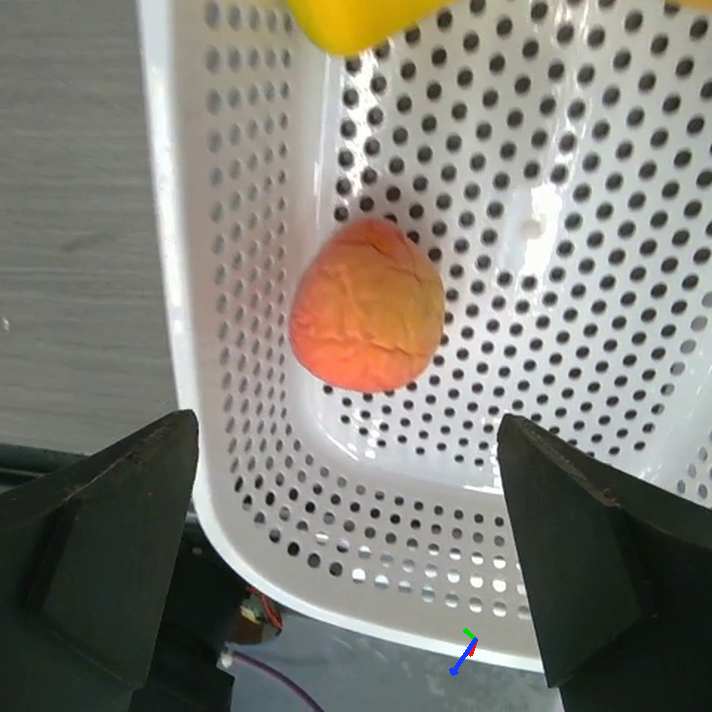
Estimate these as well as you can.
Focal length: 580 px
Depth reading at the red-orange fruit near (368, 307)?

Approximately 21.3 cm.

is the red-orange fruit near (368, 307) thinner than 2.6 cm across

No.

